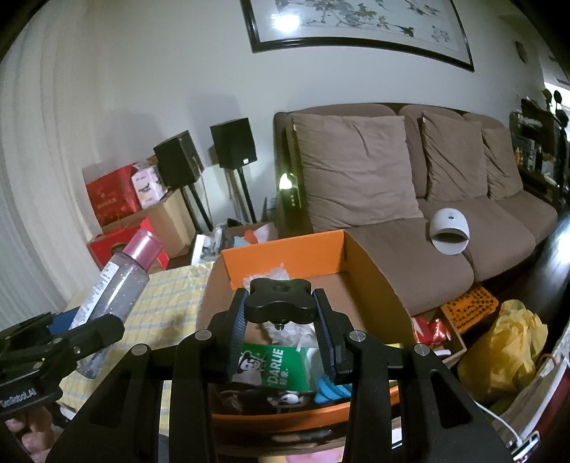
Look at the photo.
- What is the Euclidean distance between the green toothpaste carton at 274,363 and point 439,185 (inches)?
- 44.6 in
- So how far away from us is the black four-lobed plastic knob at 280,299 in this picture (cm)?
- 11.0 cm
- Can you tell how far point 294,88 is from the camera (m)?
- 0.960 m
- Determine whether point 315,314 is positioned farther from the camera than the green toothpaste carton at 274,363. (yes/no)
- No
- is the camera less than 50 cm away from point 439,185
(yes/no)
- No
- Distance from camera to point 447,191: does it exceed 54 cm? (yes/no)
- Yes
